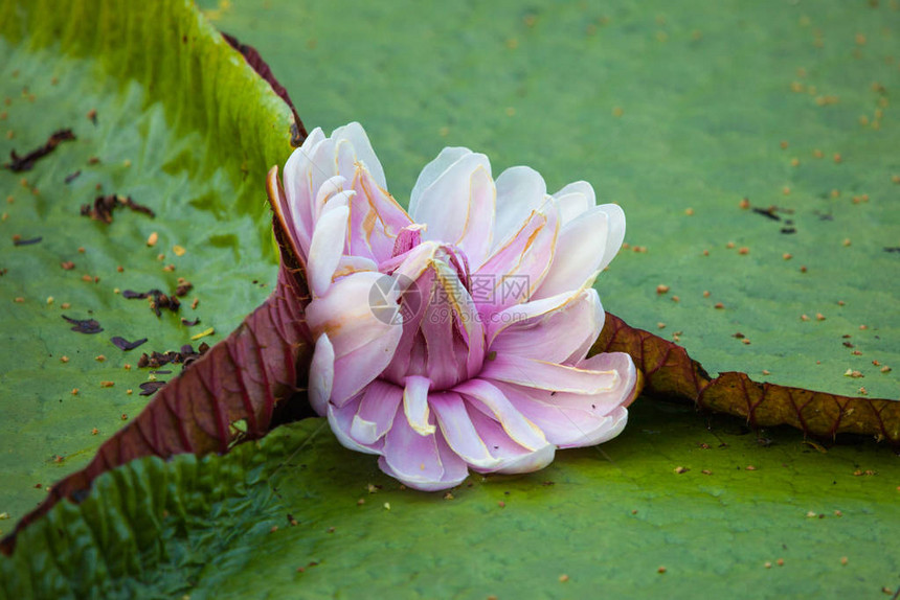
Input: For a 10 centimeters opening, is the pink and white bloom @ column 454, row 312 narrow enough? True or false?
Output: false
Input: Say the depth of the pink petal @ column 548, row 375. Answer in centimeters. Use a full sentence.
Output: From where the picture was taken, the pink petal @ column 548, row 375 is about 87.2 centimeters away.
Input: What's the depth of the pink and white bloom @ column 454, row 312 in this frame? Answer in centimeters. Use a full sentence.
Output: The distance from the camera to the pink and white bloom @ column 454, row 312 is 84.0 centimeters.
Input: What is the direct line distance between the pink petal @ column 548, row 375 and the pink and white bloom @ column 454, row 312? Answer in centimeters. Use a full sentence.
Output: The direct distance between the pink petal @ column 548, row 375 and the pink and white bloom @ column 454, row 312 works out to 8.0 centimeters.
